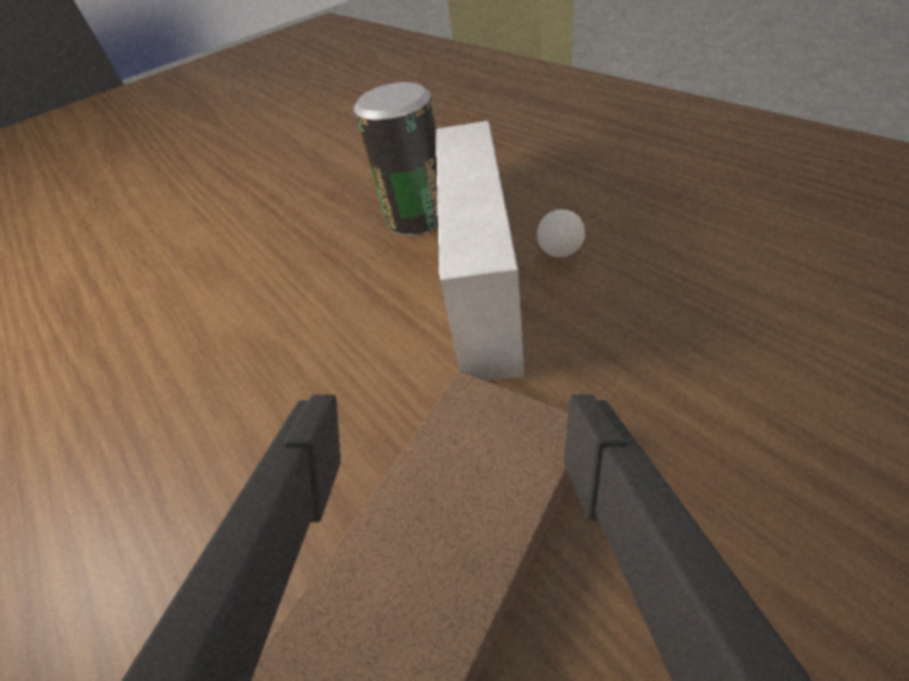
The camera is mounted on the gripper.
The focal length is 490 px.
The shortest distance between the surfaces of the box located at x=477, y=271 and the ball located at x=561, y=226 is 3.0 centimetres.
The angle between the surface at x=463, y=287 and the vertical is 0 deg.
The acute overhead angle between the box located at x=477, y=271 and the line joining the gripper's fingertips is 89 deg.
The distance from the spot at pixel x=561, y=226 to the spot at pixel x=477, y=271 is 15.3 centimetres.
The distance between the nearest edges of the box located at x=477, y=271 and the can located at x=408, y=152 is 0.9 centimetres.
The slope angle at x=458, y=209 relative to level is 0 deg.
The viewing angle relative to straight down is 44 deg.
